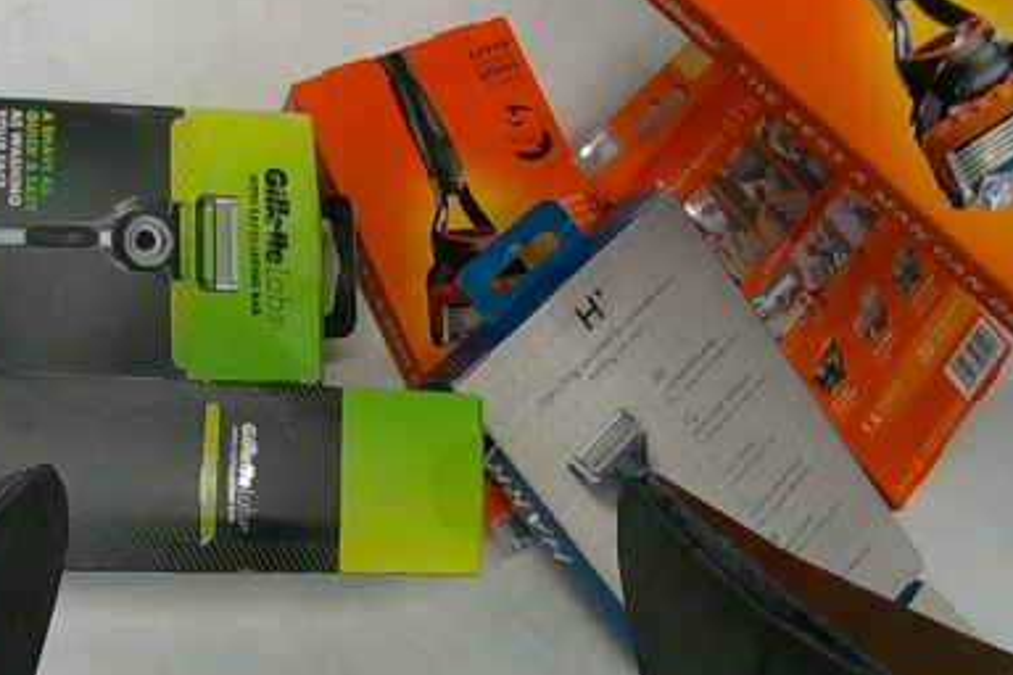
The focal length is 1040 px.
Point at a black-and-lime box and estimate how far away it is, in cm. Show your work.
Location: (188, 475)
Endpoints: (150, 570), (157, 380)
Size in pixels = sqrt((157 - 150)^2 + (570 - 380)^2) = 190 px
Physical size: about 5.3 cm
Distance from the camera = focal length * physical size / size in pixels = 1040 * 5.3 / 190 = 29.0 cm
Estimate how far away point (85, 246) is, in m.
0.34
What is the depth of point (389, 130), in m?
0.40
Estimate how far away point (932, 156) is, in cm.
29.1
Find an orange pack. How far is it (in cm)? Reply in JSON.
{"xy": [980, 43], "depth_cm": 28.9}
